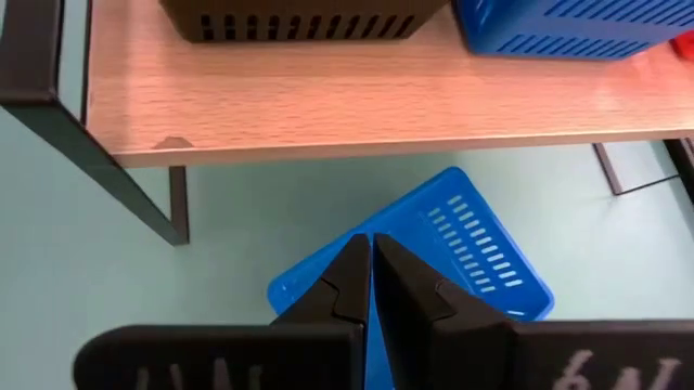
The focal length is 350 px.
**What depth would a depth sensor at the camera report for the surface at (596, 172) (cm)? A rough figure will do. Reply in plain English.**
35 centimeters from the camera.

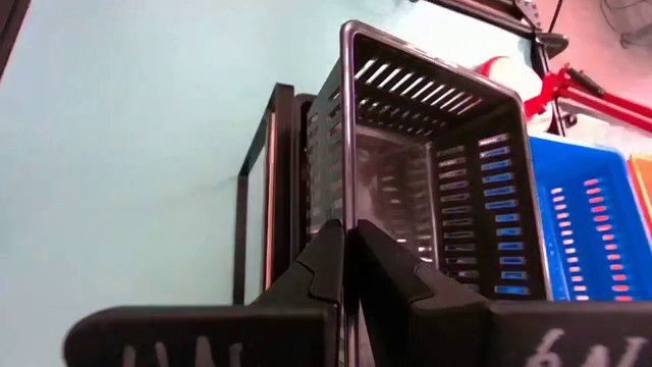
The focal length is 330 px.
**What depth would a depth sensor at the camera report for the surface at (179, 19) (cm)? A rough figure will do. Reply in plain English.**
38 centimeters from the camera.

